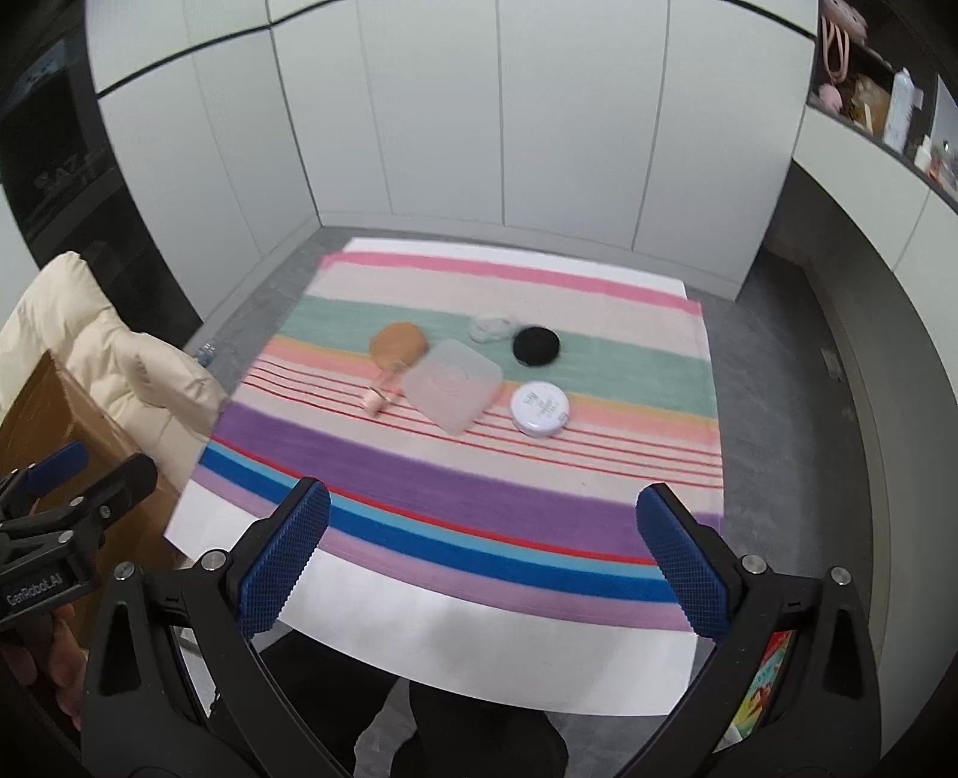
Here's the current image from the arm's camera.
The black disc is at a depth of 405mm.
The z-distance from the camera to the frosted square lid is 364mm.
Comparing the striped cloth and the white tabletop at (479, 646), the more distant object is the striped cloth.
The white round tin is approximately 58mm in width.
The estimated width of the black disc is 53mm.
